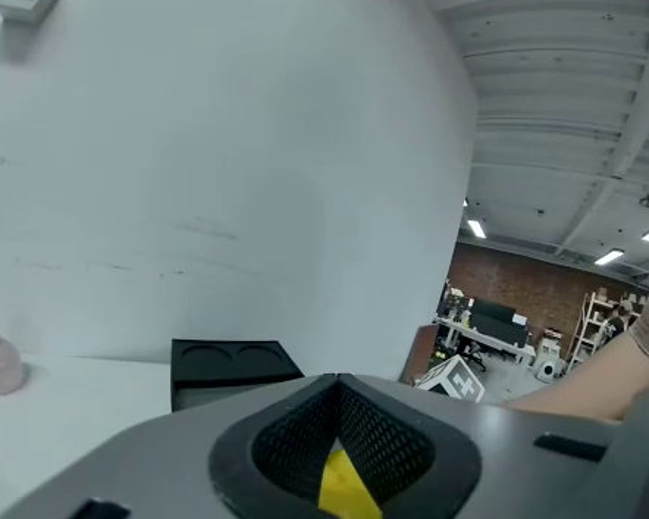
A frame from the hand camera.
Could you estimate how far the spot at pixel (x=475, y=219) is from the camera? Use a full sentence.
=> Looking through the camera, the spot at pixel (x=475, y=219) is about 3930 mm away.
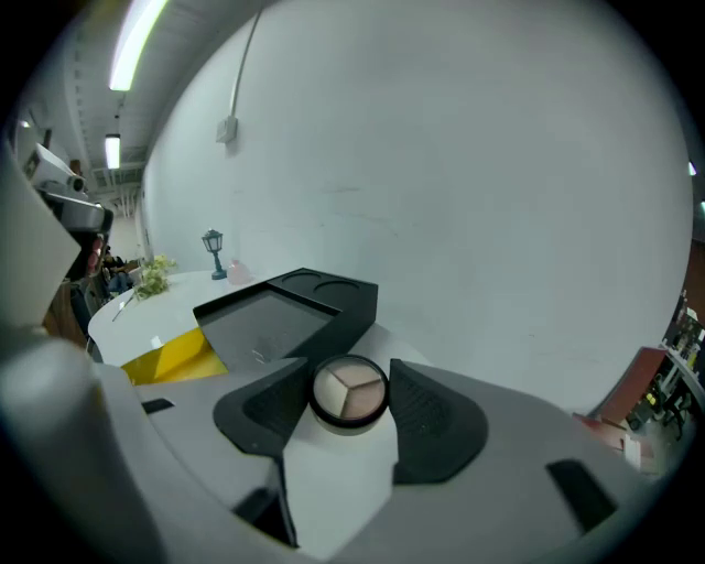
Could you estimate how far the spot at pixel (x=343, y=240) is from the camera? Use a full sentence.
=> Looking through the camera, the spot at pixel (x=343, y=240) is about 407 mm away.
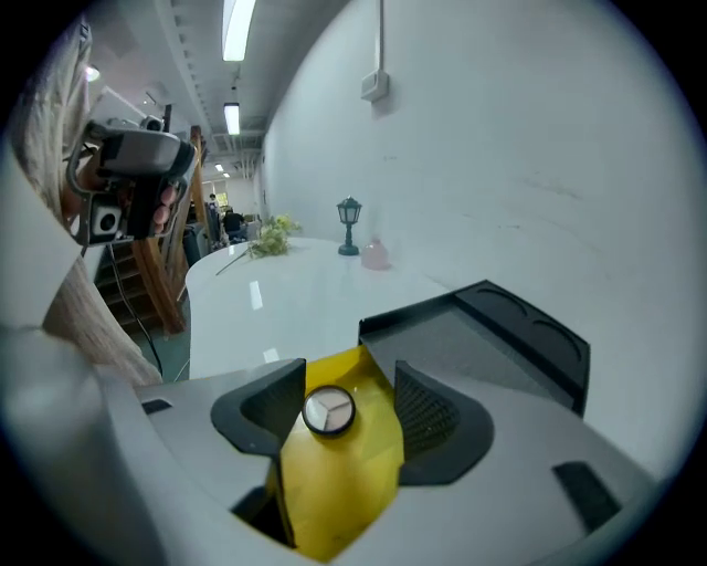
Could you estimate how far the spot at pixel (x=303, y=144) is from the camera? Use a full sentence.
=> Looking through the camera, the spot at pixel (x=303, y=144) is about 982 mm away.
